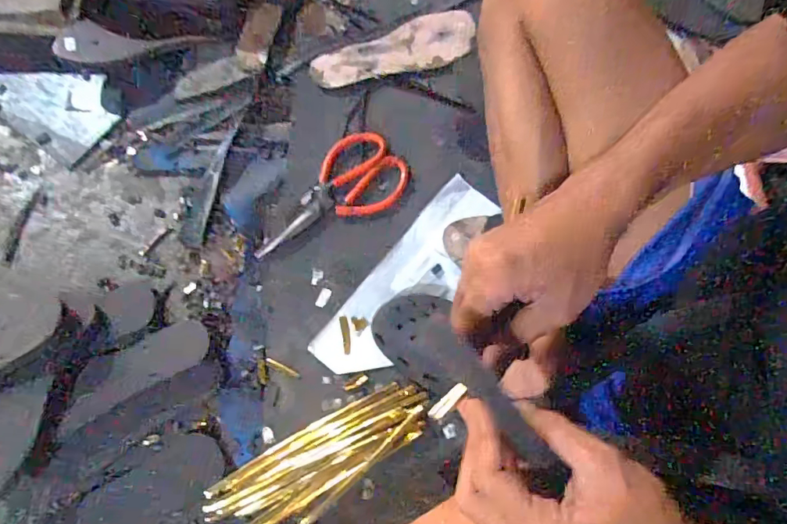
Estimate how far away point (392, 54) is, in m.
0.692
